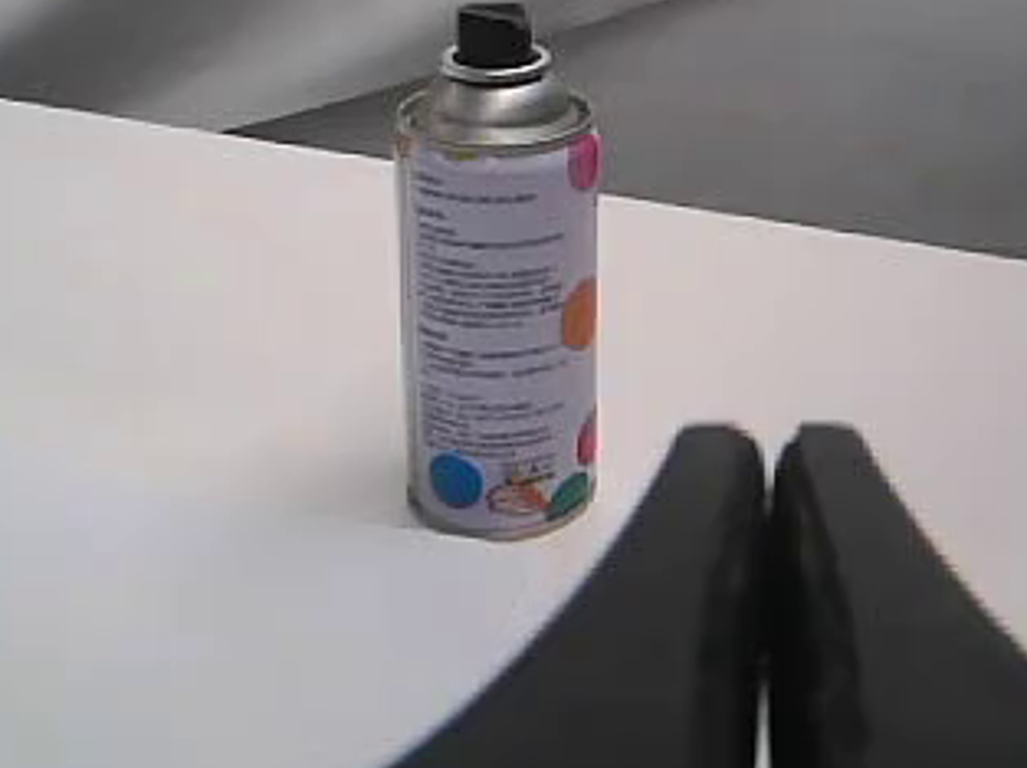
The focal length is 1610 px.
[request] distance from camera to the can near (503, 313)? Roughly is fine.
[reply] Somewhere near 47 cm.
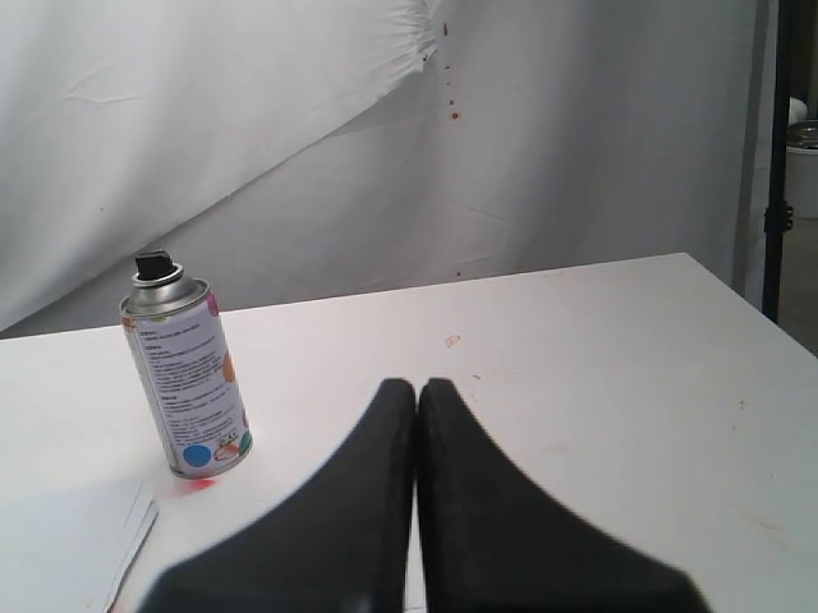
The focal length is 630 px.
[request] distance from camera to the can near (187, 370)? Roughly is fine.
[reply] Somewhere near 42 cm.
